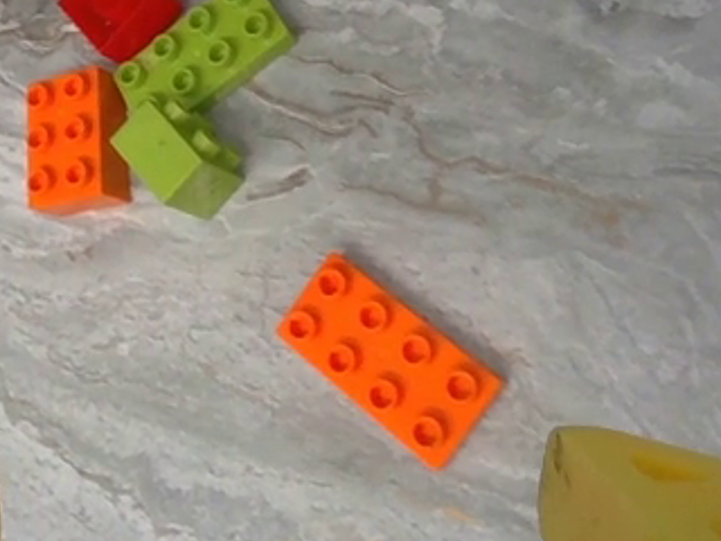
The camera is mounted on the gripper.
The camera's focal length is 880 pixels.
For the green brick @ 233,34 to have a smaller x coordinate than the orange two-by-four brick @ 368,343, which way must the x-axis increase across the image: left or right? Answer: Right.
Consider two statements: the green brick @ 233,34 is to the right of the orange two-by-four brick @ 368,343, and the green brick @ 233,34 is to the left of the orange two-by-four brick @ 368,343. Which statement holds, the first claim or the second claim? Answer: The second claim.
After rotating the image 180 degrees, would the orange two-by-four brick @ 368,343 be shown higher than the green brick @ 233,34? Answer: Yes.
